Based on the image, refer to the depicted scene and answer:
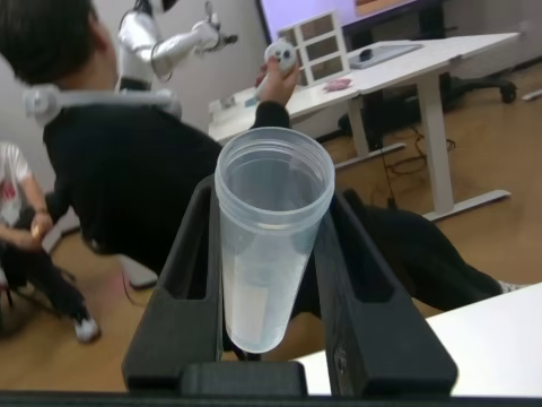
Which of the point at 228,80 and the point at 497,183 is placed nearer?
the point at 497,183

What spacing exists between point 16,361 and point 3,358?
4.58 inches

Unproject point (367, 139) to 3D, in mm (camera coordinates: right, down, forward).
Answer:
(695, -466, 2749)

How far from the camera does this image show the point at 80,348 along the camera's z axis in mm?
1655

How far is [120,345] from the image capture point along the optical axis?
1.602 meters

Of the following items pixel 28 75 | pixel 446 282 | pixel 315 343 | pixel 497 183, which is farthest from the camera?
pixel 497 183

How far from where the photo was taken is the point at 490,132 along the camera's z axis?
2397 mm

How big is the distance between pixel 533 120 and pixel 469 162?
600 mm

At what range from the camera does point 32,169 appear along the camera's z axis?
2910mm

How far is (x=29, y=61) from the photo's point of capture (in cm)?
63.5

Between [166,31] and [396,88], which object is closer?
[166,31]

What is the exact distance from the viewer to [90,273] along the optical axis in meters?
2.347

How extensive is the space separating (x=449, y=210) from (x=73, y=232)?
10.015 ft

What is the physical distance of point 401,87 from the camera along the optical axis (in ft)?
9.817

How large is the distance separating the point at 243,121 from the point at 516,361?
1.317 metres

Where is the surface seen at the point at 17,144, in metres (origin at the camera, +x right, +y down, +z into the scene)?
(-2.099, -0.492, 2.797)

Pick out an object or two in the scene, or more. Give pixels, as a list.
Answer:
- clear test tube (272,242)

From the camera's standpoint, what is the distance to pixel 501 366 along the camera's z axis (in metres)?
0.316
